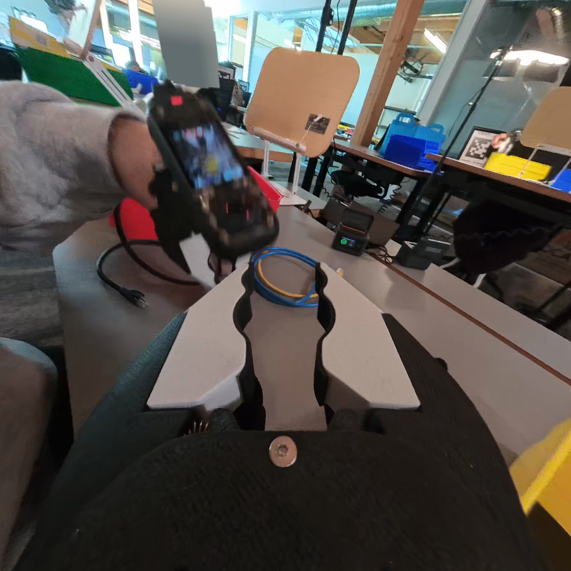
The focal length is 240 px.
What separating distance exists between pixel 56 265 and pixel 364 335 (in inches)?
16.67

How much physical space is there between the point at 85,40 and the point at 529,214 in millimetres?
1928

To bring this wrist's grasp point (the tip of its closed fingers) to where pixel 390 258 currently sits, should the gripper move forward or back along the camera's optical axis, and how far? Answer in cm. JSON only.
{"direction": "forward", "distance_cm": 45.8}

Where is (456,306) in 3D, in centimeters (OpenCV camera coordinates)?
(35.3, 4.3, 49.5)

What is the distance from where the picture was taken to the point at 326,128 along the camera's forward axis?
2.085 ft

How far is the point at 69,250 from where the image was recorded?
14.09 inches

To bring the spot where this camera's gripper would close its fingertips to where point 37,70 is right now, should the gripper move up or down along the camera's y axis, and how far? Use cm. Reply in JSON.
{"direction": "up", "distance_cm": 64.4}

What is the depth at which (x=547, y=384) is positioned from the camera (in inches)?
14.54

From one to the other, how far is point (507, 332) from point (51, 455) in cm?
67.4

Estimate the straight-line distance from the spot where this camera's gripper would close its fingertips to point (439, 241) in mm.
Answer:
520

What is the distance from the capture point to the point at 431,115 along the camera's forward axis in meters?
3.244

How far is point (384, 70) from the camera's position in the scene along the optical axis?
7.856 ft

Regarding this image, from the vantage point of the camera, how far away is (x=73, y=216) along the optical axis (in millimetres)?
223

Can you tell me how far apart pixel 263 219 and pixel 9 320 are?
1.373 meters

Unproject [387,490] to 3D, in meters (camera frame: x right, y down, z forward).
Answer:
(0.019, 0.038, 0.045)

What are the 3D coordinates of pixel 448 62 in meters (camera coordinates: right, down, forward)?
(2.038, -2.788, 2.988)

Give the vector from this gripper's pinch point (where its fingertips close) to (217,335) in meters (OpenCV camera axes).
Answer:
(-0.024, 0.031, -0.069)

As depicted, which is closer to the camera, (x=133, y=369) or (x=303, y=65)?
(x=133, y=369)

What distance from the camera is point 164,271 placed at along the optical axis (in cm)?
37.0

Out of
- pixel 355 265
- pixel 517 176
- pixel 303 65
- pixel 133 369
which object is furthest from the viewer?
pixel 517 176

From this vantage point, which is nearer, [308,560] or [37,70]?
[308,560]

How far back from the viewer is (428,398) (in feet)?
0.210

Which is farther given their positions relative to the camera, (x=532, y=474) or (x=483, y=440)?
(x=532, y=474)

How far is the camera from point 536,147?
1.201 meters

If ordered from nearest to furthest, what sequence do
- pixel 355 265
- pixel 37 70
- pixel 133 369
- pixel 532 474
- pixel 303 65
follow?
pixel 133 369 < pixel 532 474 < pixel 355 265 < pixel 303 65 < pixel 37 70

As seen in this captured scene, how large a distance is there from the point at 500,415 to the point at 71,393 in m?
0.474

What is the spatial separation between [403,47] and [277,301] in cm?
324.5
